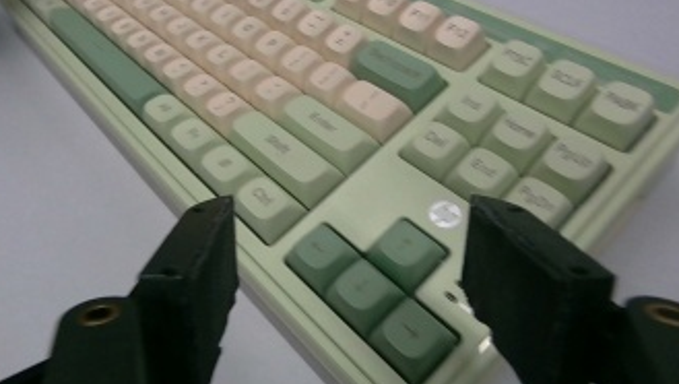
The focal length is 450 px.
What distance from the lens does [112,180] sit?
206 mm

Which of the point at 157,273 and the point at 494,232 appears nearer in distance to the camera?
the point at 157,273

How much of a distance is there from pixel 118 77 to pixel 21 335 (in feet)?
0.39

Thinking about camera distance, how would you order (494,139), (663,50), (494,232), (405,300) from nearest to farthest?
1. (494,232)
2. (405,300)
3. (494,139)
4. (663,50)

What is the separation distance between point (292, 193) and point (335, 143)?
2.4cm

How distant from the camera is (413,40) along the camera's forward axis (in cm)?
19.1

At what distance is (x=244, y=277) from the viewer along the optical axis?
0.512ft

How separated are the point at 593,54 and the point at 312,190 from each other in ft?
0.39

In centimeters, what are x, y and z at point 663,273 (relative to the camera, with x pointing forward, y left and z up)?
(15.7, -10.9, -2.7)

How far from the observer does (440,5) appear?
0.675 feet

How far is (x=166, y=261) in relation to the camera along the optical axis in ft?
0.23

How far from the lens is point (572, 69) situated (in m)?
0.16

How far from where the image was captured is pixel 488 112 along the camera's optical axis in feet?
0.52

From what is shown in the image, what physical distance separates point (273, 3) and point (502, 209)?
0.17 metres

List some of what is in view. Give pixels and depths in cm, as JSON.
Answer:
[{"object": "dark green arrow keys", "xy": [370, 281], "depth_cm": 13.3}]

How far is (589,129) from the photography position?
156mm

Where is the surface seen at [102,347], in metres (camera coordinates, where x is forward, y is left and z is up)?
(0.058, 0.032, -0.021)

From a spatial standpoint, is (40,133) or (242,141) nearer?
(242,141)
